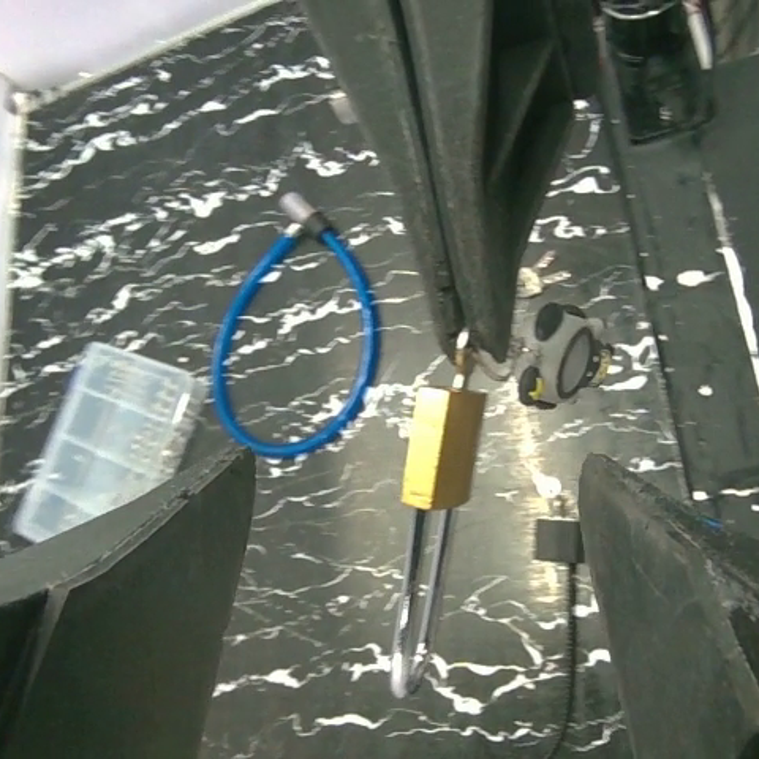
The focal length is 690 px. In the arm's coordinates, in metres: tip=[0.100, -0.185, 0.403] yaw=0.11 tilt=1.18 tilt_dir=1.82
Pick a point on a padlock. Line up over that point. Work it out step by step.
Padlock: pixel (445, 449)
Spot straight below the gripper: (411, 467)
Error right in the image ≈ 0.008 m
Error up in the image ≈ 0.003 m
Image right, in the arm's axes = (cos(yaw), sin(yaw)) = (cos(0.11), sin(0.11)) = (0.994, 0.110)
Image up, in the arm's axes = (-sin(yaw), cos(yaw)) = (-0.110, 0.994)
Move = error right × image right + error up × image up = 0.008 × (0.994, 0.110) + 0.003 × (-0.110, 0.994) = (0.008, 0.004) m
Goal = tip + move = (0.100, -0.185) + (0.008, 0.004) = (0.108, -0.181) m
Distance to move = √(0.008² + 0.004²) = 0.009 m
Lined up before the move (within 0.02 m)? 0.009 < 0.02, so yes
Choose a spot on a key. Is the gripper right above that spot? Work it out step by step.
Key: pixel (465, 361)
Spot straight below the gripper: (411, 467)
Error right in the image ≈ 0.011 m
Error up in the image ≈ 0.025 m
Image right, in the arm's axes = (cos(yaw), sin(yaw)) = (cos(0.11), sin(0.11)) = (0.994, 0.110)
Image up, in the arm's axes = (-sin(yaw), cos(yaw)) = (-0.110, 0.994)
Move = error right × image right + error up × image up = 0.011 × (0.994, 0.110) + 0.025 × (-0.110, 0.994) = (0.008, 0.026) m
Goal = tip + move = (0.100, -0.185) + (0.008, 0.026) = (0.108, -0.159) m
Distance to move = √(0.008² + 0.026²) = 0.027 m
Lined up (within 0.02 m)? 0.027 ≥ 0.02, so no
